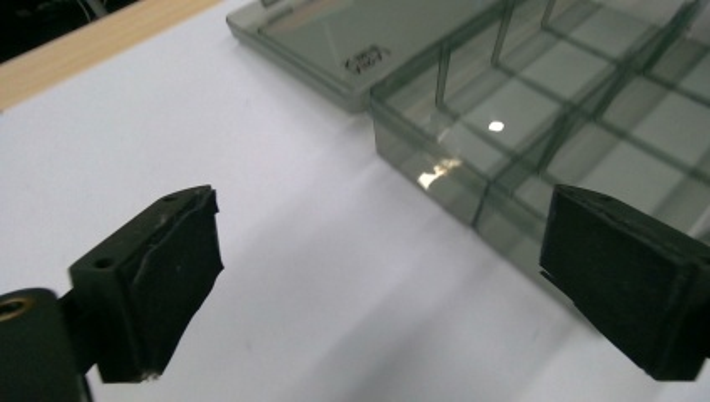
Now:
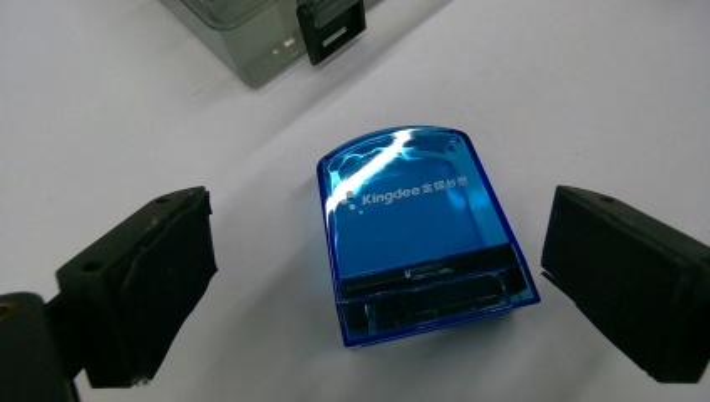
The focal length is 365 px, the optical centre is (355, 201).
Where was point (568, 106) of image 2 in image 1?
out of view
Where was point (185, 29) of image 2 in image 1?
[488, 251]
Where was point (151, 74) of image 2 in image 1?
[473, 308]
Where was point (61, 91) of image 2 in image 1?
[381, 325]
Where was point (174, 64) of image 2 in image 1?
[494, 296]
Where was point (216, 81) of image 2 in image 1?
[550, 321]
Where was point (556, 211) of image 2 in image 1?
on the gripper
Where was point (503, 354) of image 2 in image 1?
out of view
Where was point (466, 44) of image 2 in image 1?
out of view
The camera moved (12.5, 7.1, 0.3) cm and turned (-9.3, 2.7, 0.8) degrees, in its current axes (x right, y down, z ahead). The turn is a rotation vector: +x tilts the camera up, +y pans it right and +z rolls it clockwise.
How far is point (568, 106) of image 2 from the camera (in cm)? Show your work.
Same point in image 1: out of view, so can't triangulate
Depth by eye ≈ 13.5 cm
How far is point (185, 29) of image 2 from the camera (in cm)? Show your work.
Same point in image 1: (488, 251)
Lens distortion: small
Corrected for the turn = (488, 251) rotated by (9.3, -2.7, -0.8) degrees = (468, 189)
Shift in x = 468 - 185 = 283 px
Pixels from centre = 468 - 355 = 113 px
Depth = (focal length × move right - pixels from centre × move ahead) / shift = (365 × 12.5 - 113 × 0.3) / 283 = (4562.5 - 33.9) / 283 = 4528.6 / 283 = 16.0 cm
